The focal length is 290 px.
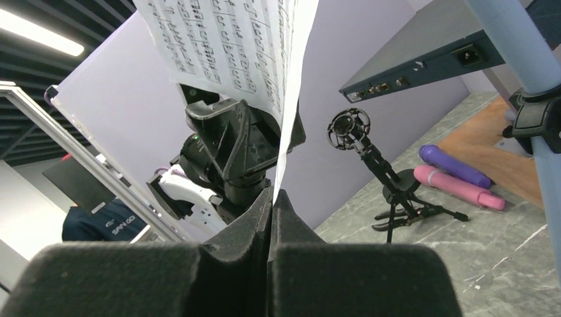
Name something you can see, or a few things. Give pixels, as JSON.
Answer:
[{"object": "tripod mic holder", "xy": [390, 192]}]

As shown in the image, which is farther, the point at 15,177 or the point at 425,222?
the point at 15,177

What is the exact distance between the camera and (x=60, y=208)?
140.02 inches

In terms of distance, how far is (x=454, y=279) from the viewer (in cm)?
44.9

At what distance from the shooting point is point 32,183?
3.529m

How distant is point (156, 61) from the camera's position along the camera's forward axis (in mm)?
896

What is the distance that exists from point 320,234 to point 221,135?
68.5 centimetres

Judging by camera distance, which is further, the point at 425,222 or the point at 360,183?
the point at 360,183

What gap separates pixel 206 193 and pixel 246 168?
21.6 cm

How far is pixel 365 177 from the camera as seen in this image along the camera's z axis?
932 mm

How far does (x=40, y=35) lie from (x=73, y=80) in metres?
1.950

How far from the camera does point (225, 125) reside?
0.883 ft

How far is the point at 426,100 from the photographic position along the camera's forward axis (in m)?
0.903

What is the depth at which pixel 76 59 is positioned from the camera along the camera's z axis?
9.623 ft

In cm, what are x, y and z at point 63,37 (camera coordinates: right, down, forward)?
(-190.6, -102.2, 243.1)

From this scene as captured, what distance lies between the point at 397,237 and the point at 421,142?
38.1cm

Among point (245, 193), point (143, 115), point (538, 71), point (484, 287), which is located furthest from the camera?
point (143, 115)

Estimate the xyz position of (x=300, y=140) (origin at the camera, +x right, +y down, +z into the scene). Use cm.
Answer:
(1.5, -1.7, 29.1)
